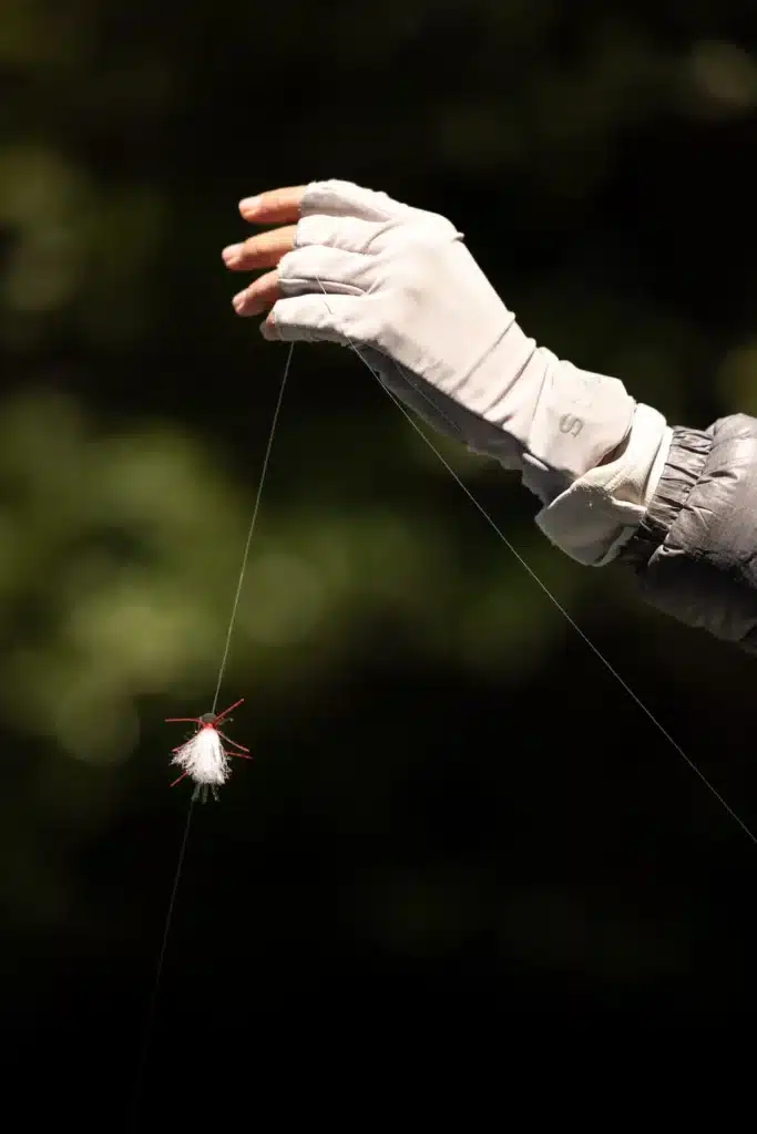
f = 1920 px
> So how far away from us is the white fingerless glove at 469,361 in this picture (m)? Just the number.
0.887
